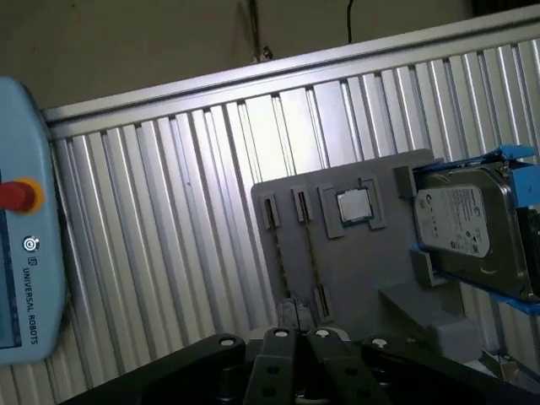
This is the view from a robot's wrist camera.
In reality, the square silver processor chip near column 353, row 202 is 3.3 cm wide.
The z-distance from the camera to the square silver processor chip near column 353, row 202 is 35.9 cm.
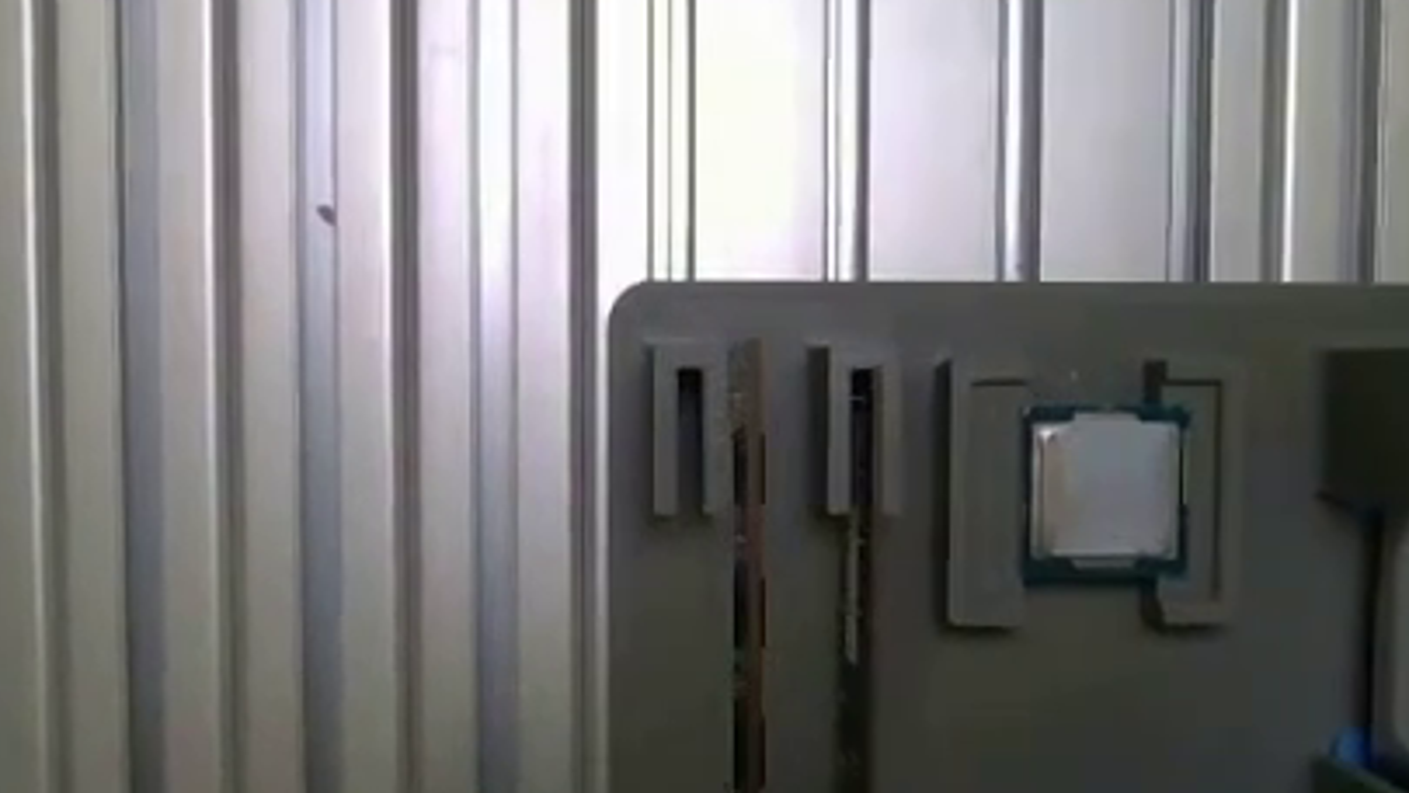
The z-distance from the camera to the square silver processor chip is 29.7 cm.
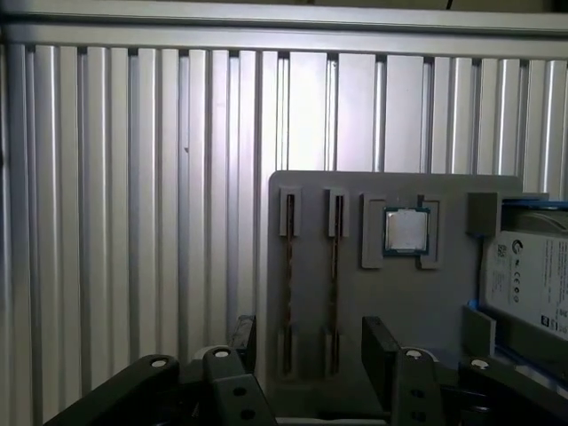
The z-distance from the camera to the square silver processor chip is 26.8 cm.
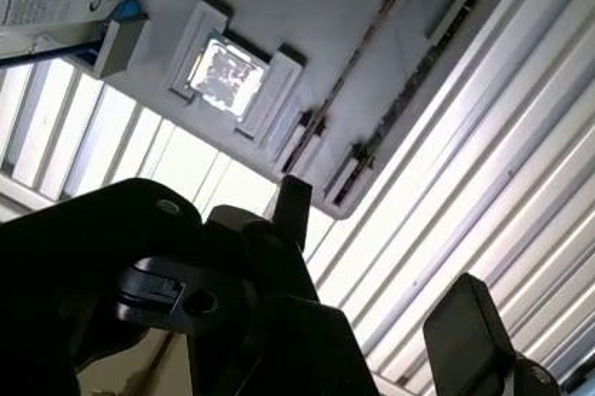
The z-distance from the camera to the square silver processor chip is 31.6 cm.
